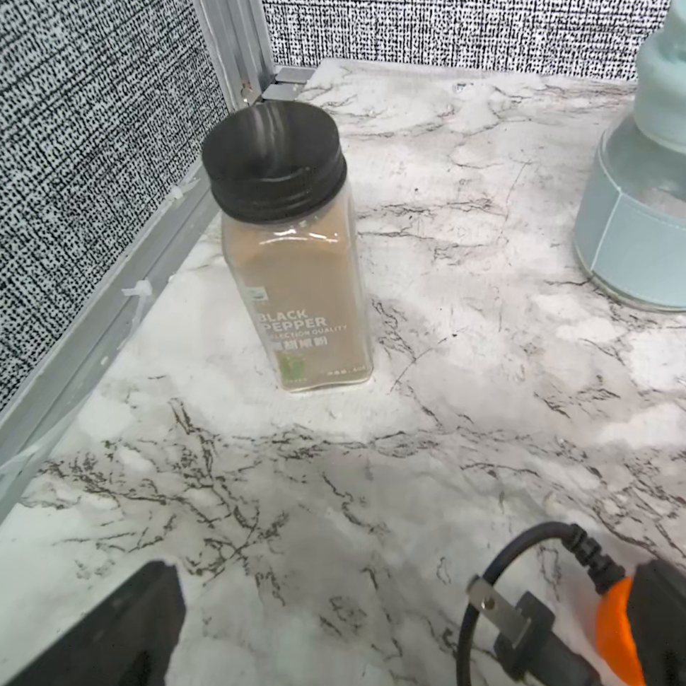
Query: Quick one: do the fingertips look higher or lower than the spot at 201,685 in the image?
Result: In the image, the fingertips appear higher than the spot at 201,685.
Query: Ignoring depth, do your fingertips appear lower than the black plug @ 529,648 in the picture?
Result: No.
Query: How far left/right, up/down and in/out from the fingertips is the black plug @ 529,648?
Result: It's 3.5 cm to the right, 4.2 cm down and 1.2 cm forward.
